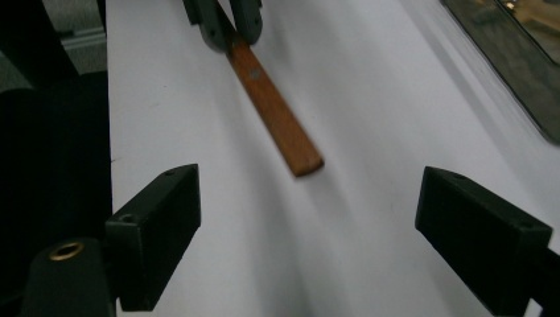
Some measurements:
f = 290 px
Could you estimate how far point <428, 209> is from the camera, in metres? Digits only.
0.092
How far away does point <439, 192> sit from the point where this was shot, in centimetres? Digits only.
8.7
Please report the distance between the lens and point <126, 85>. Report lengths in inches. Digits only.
8.0
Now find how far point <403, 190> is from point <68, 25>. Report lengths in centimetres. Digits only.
131.6
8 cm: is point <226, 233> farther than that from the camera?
Yes.
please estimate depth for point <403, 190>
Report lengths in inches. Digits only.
6.5
